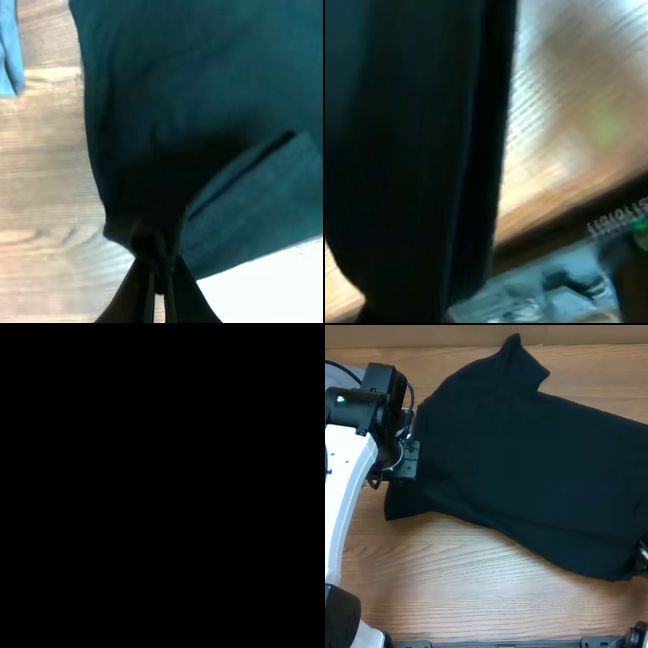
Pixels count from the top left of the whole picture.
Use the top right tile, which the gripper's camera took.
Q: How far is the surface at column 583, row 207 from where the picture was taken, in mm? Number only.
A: 209
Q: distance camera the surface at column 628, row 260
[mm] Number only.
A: 184
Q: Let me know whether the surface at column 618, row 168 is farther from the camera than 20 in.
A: No
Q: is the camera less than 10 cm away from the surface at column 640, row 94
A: No
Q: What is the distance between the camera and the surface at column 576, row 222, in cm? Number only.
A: 21.1
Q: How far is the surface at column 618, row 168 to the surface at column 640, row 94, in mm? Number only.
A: 46
